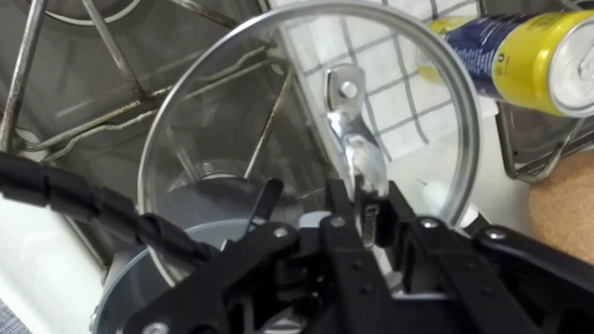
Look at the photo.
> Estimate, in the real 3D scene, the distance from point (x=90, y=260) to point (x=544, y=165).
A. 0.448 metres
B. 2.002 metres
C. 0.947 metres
A.
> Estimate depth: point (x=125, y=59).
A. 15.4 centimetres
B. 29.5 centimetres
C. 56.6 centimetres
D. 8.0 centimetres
B.
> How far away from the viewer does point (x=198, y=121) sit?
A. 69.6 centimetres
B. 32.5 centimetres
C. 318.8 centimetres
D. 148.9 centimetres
B.
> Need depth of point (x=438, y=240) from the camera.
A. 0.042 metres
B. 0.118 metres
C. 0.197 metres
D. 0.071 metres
B.
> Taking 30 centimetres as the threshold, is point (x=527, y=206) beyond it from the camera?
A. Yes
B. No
A.
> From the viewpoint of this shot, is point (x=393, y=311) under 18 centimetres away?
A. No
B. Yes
B.
